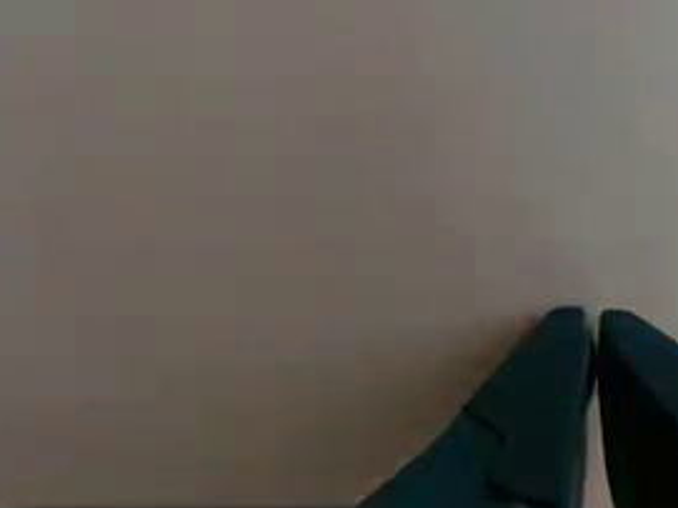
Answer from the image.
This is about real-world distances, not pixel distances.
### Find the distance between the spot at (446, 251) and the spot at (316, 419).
0.023 m

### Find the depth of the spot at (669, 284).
0.095 m

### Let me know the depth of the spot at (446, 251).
0.089 m

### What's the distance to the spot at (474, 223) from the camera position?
0.088 m

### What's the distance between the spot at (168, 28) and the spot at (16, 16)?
0.012 m

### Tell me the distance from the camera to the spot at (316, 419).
0.090 m

